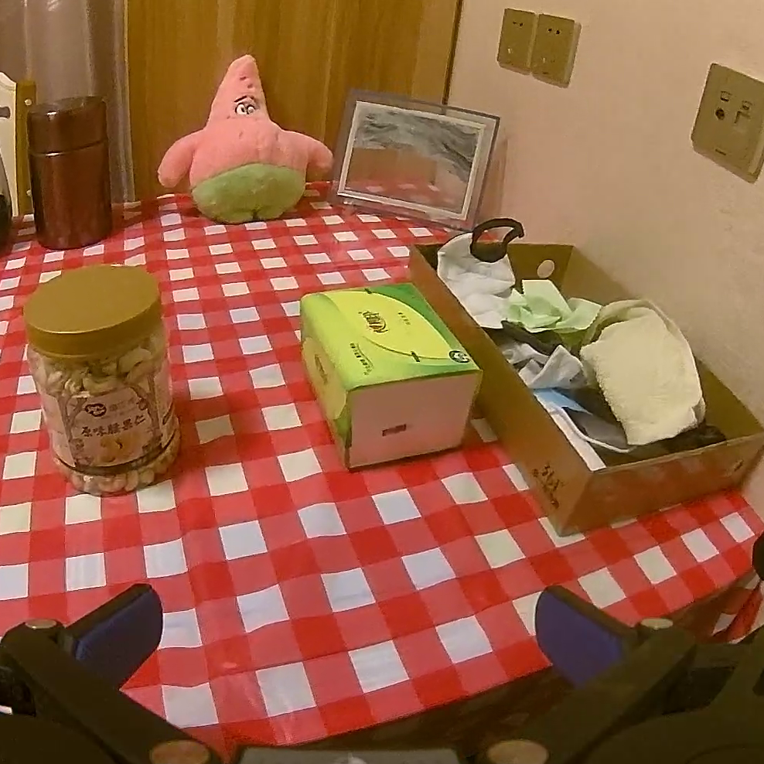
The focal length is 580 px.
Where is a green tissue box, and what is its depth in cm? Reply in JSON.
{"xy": [392, 375], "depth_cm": 37.4}
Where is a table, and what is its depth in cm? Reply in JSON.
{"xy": [288, 549], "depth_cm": 37.0}
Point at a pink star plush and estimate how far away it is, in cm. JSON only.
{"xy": [245, 155], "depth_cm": 66.2}
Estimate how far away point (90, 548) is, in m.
0.357
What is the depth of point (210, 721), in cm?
28.1
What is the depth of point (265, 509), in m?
0.394
